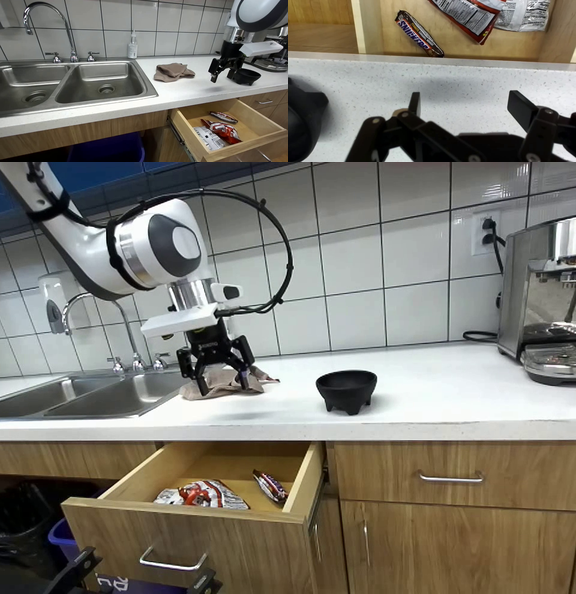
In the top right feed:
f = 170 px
Q1. Tell me how far into the scene the spot at (306, 121) sits, measured from the camera.
Options: 7.7 inches | 11.1 inches
A1. 7.7 inches

Q2. How far off is the red snack bag at pixel (468, 17) from whoever took this picture?
Options: 19.4 inches | 11.7 inches
A2. 11.7 inches

Q3. Roughly how much farther back than the spot at (547, 100) is the silver-white bag at pixel (524, 15)?
Options: 3.2 inches | 8.4 inches | 2.0 inches | 5.2 inches
A3. 3.2 inches

Q4. What is the Euclidean distance between the red snack bag at pixel (468, 17) and the silver-white bag at pixel (524, 15)?
Options: 4.2 inches | 9.0 inches
A4. 4.2 inches

Q5. The spot at (497, 101) — depth?
Options: 9.1 inches | 6.4 inches
A5. 9.1 inches

Q6. Work out which of the spot at (514, 76) and the spot at (467, 55) is closer to the camera.
Options: the spot at (467, 55) | the spot at (514, 76)
A6. the spot at (514, 76)

